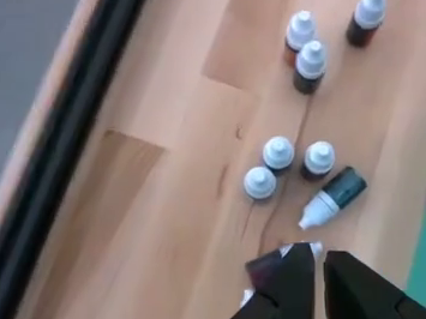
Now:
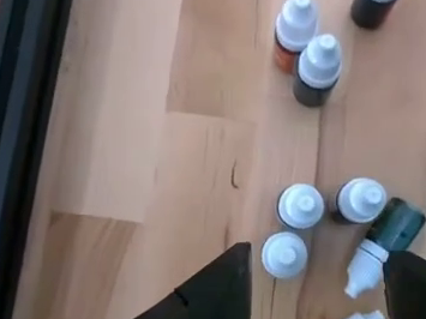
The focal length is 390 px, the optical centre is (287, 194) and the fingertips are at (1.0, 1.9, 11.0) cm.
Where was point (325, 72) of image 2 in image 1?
[312, 67]
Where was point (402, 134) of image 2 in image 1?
[365, 125]
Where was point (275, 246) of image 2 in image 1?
[254, 172]
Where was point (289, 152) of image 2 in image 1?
[280, 122]
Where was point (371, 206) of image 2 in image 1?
[322, 158]
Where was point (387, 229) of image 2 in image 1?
[336, 185]
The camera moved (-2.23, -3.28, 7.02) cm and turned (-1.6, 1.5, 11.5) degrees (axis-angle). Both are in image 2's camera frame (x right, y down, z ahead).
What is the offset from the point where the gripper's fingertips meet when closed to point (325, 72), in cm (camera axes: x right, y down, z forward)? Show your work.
Match in image 1: (312, 67)
Lens distortion: small
Corrected for the turn = (312, 67) rotated by (1.6, -1.5, -11.5) degrees = (275, 54)
Parallax in x = 275 - 325 = -50 px
Pixels from centre = 275 - 287 = -12 px
Depth = (focal length * move right - pixels from centre * move ahead) / parallax = (390 * (-2.23) - (-12) * 7.02) / (-50) = (-869.7 - (-84.24)) / (-50) = -785.46 / (-50) = 15.7 cm
Right of the camera = (x - centre x) * depth / focal length = (325 - 287) * 15.7 / 390 = 1.5 cm
Down from the camera = (y - centre y) * depth / focal length = (72 - 194) * 15.7 / 390 = -4.9 cm
Offset = (right, down, depth) - fingertips = (1.5, -4.9, 15.7) - (1.0, 1.9, 11.0) = (0.5, -6.8, 4.7) cm
Would the fingertips close on that exact spot? no
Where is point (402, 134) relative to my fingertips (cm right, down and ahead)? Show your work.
Match in image 1: (365, 125)
Lens distortion: small
Corrected for the turn = (365, 125) rotated by (1.6, -1.5, -11.5) degrees = (339, 101)
Parallax in x = 339 - 402 = -63 px
Pixels from centre = 339 - 287 = 52 px
Depth = (focal length * move right - pixels from centre * move ahead) / parallax = (390 * (-2.23) - 52 * 7.02) / (-63) = (-869.7 - 365.04) / (-63) = -1234.74 / (-63) = 19.6 cm
Right of the camera = (x - centre x) * depth / focal length = (402 - 287) * 19.6 / 390 = 5.8 cm
Down from the camera = (y - centre y) * depth / focal length = (134 - 194) * 19.6 / 390 = -3.0 cm
Offset = (right, down, depth) - fingertips = (5.8, -3.0, 19.6) - (1.0, 1.9, 11.0) = (4.8, -4.9, 8.6) cm
Would the fingertips close on that exact spot? no
